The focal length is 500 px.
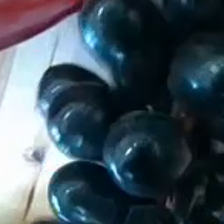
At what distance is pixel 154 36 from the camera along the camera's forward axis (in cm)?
10.9

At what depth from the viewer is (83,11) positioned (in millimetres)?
111

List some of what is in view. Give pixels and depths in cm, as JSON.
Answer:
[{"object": "dark grapes", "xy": [197, 65], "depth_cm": 10.0}]

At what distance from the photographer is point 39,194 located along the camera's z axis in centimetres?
18.6

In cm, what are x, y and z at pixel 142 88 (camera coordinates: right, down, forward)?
(0.7, -0.5, 11.3)

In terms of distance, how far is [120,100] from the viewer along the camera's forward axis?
0.117 meters

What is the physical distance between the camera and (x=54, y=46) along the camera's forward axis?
0.513ft

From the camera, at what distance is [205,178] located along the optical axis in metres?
0.109

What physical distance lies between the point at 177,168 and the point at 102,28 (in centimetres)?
3.4

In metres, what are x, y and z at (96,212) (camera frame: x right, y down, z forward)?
(-0.004, 0.024, 0.115)

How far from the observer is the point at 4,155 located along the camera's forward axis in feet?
0.598

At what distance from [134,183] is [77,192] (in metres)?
0.019

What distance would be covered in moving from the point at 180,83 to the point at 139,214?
0.028m

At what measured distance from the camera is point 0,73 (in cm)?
16.6

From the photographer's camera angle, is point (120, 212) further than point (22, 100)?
No

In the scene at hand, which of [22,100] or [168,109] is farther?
[22,100]
